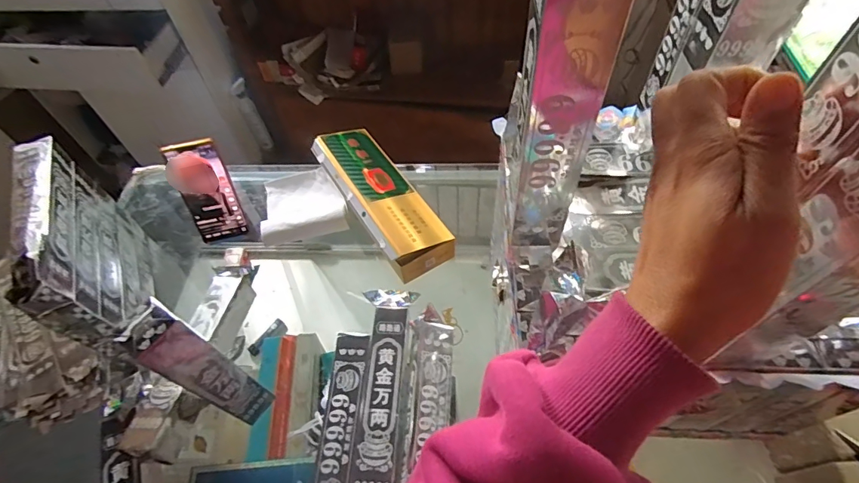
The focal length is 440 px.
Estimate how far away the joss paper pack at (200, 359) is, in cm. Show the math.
Edge pixels: (131, 321), (257, 420)
Physical size across the line of sight ~ 16.2 cm
Size in the image = sqrt((257 - 131)**2 + (420 - 321)**2) = 160 px
Distance = focal length * physical size / size in the image = 440 * 16.2 / 160 = 44.5 cm
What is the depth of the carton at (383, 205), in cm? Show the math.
Edge pixels: (338, 131), (435, 268)
Physical size across the line of sight ~ 25.1 cm
Size in the image = sqrt((435 - 338)**2 + (268 - 131)**2) = 168 px
Distance = focal length * physical size / size in the image = 440 * 25.1 / 168 = 65.7 cm
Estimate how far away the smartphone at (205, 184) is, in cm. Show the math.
Edge pixels: (185, 141), (225, 239)
Physical size across the line of sight ~ 15.3 cm
Size in the image = sqrt((225 - 185)**2 + (239 - 141)**2) = 106 px
Distance = focal length * physical size / size in the image = 440 * 15.3 / 106 = 63.5 cm
